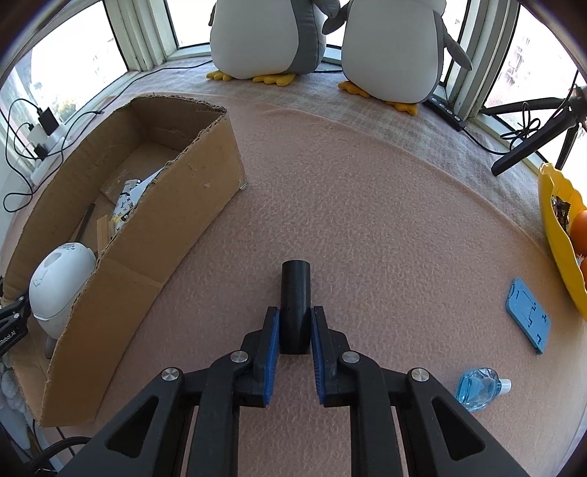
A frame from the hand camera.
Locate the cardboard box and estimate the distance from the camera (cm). (x=154, y=235), 10.3 centimetres
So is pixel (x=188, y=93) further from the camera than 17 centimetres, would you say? yes
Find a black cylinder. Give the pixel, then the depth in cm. (x=295, y=304), 11.8 centimetres
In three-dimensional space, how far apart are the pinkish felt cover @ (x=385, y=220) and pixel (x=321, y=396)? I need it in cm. 12.6
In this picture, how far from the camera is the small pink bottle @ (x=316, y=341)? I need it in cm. not in this picture
